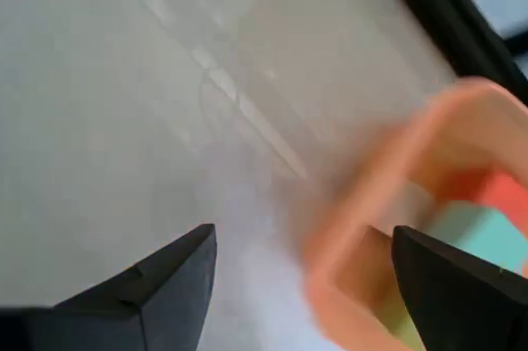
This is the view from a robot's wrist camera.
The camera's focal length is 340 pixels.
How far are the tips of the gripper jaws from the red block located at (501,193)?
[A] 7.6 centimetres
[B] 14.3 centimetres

[B]

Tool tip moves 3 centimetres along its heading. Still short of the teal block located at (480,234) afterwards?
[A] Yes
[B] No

[A]

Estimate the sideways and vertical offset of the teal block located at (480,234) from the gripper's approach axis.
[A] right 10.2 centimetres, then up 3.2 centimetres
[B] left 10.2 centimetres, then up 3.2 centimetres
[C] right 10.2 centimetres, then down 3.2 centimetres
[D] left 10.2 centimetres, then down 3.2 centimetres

[C]

